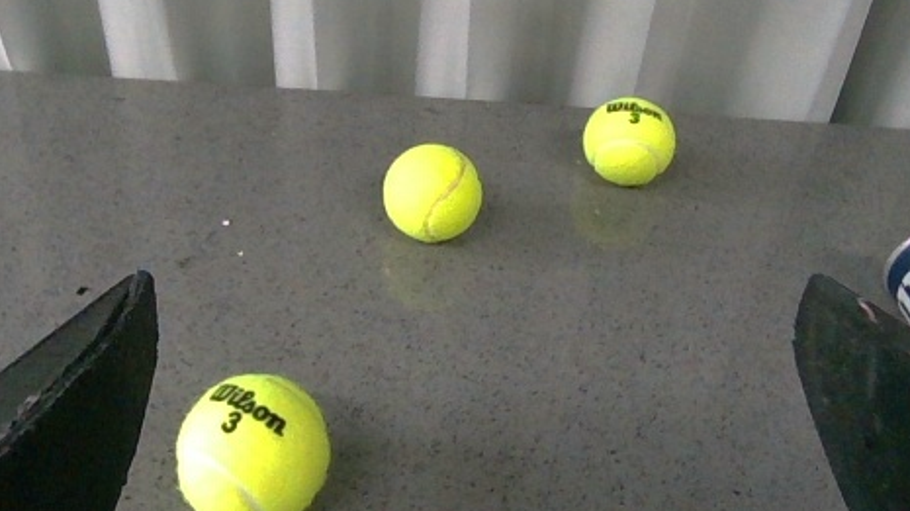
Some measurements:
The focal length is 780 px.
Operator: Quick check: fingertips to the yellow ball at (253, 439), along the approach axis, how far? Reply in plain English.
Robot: Approximately 5.6 inches.
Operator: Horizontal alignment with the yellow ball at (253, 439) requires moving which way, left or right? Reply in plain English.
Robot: Confirmed: left.
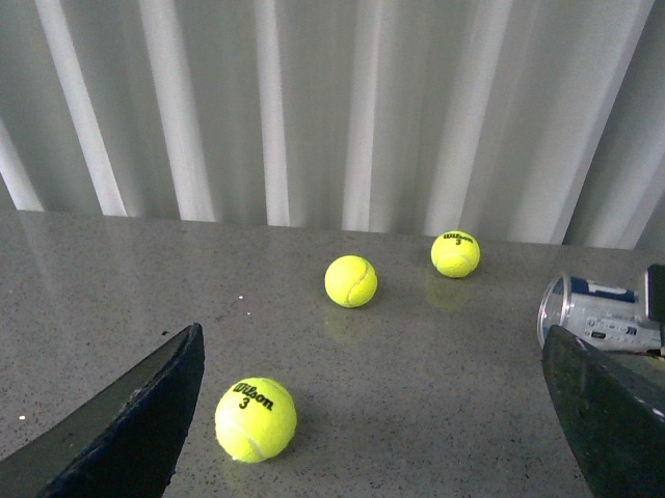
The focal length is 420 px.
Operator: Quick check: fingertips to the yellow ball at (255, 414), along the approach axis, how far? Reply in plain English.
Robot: Approximately 5.5 inches.
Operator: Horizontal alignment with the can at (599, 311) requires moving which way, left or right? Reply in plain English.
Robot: Confirmed: right.
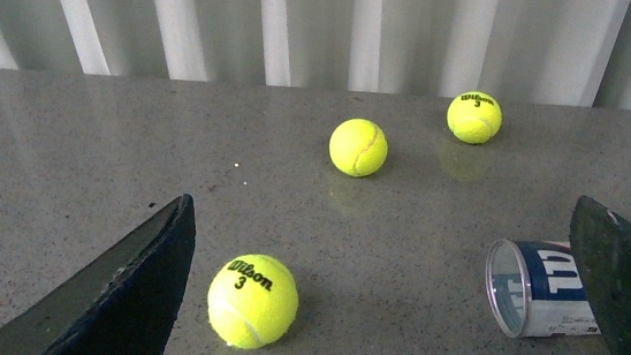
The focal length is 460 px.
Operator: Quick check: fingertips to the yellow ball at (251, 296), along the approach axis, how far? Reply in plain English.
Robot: Approximately 5.5 inches.
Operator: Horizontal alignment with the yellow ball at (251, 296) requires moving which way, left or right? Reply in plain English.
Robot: Confirmed: left.
